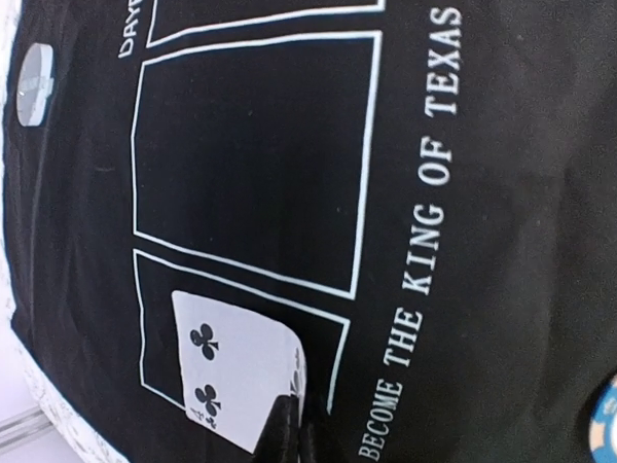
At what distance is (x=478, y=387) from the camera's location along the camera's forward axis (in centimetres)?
7.8

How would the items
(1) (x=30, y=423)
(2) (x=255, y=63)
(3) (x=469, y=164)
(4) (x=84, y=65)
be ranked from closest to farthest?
(3) (x=469, y=164)
(2) (x=255, y=63)
(4) (x=84, y=65)
(1) (x=30, y=423)

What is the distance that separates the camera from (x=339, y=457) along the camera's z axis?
0.203 ft

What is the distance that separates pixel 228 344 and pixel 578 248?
0.357 ft

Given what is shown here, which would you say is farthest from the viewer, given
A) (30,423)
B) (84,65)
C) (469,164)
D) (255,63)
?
(30,423)

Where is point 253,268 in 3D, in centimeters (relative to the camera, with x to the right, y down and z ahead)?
(-1.7, 1.1, 10.6)

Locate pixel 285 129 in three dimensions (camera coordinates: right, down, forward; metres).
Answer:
(-0.006, -0.028, 0.094)

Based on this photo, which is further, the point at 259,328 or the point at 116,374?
the point at 116,374

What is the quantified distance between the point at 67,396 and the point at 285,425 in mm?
232

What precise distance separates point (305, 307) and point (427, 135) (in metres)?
0.057

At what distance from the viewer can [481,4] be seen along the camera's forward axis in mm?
65

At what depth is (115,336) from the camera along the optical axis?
152 millimetres

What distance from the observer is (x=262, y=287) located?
10.5 centimetres

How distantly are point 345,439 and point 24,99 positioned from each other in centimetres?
28.1

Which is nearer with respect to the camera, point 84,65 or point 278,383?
point 278,383

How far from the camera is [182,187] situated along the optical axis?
116 millimetres

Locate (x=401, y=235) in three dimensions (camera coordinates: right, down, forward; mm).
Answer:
(23, 1, 84)

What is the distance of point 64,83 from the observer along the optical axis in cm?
15.6

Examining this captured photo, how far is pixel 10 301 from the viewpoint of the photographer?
0.293 m

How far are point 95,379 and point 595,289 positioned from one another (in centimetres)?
23.6

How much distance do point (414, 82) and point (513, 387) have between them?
0.080 m

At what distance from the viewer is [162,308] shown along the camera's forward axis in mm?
130

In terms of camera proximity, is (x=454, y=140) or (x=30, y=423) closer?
(x=454, y=140)
